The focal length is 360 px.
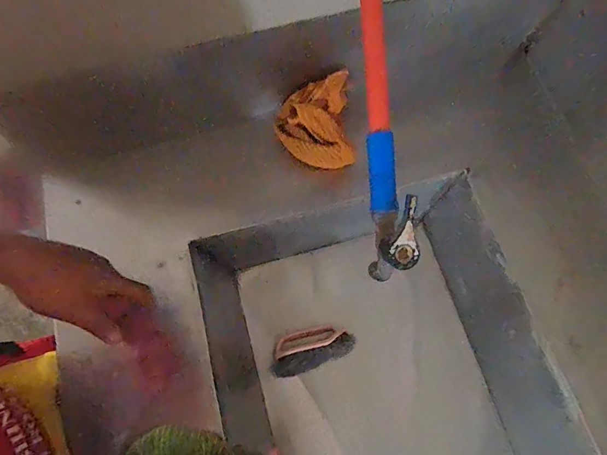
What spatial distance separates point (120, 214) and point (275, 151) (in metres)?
0.287

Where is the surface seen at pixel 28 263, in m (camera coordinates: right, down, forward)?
(-0.314, 0.042, 0.410)

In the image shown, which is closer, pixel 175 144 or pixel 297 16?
pixel 297 16

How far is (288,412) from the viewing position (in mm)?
724

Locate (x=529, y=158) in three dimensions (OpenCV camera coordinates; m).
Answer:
(0.389, -0.119, 0.618)

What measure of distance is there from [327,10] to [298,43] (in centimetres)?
6.0

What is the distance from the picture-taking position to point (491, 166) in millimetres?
633

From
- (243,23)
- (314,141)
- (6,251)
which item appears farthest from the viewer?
(314,141)

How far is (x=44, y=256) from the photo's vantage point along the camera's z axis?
0.421m

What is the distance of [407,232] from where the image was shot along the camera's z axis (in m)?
0.307

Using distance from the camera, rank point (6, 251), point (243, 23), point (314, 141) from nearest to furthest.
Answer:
point (6, 251)
point (243, 23)
point (314, 141)

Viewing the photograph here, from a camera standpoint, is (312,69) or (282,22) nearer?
(282,22)

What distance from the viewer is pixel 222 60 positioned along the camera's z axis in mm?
511

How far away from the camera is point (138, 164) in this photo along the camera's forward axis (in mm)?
587

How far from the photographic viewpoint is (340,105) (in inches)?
22.44

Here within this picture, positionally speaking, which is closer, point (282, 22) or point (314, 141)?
point (282, 22)

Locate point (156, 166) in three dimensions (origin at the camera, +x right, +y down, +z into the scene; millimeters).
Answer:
(-244, -101, 596)

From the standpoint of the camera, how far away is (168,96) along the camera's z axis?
0.530 m

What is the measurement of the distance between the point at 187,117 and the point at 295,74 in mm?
183

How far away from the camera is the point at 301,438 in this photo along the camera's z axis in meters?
0.709

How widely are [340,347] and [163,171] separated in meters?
0.436

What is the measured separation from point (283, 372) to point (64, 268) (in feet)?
1.335

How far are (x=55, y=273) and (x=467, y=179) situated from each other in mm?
643
